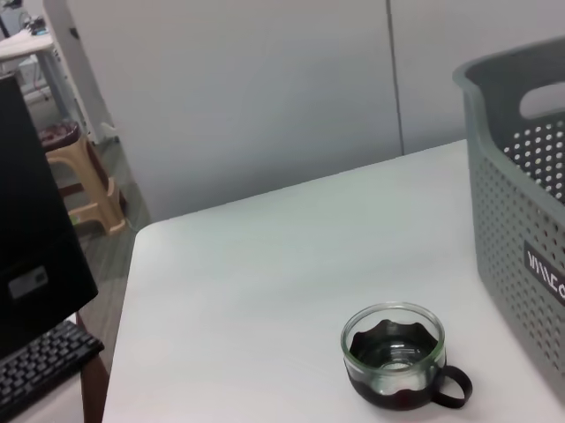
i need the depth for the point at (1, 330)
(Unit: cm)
around 72.2cm
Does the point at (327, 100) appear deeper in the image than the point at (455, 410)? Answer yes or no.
yes
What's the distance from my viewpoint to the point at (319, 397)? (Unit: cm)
around 41.8cm
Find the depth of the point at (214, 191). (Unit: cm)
around 78.3cm
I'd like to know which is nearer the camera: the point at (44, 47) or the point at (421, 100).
the point at (421, 100)
